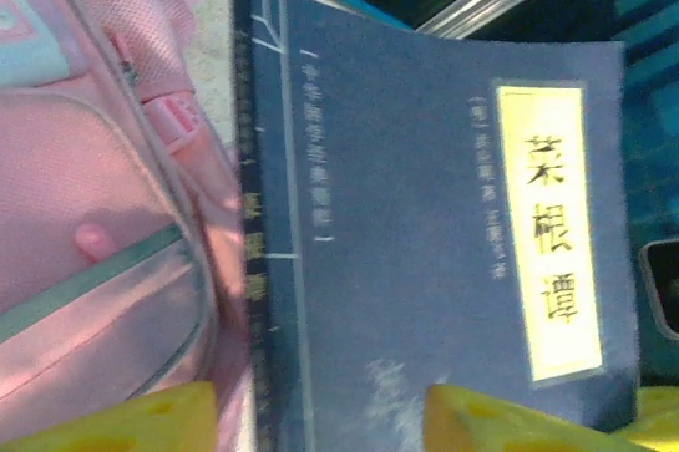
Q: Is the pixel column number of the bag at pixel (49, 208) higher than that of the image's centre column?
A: No
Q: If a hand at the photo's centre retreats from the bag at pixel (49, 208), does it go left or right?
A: Right
